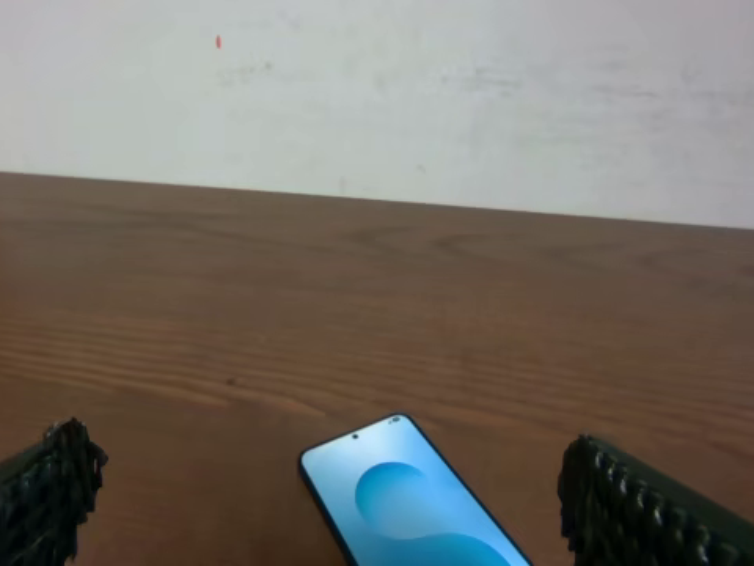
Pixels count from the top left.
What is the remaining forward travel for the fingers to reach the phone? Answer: about 10.9 centimeters
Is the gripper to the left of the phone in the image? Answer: yes
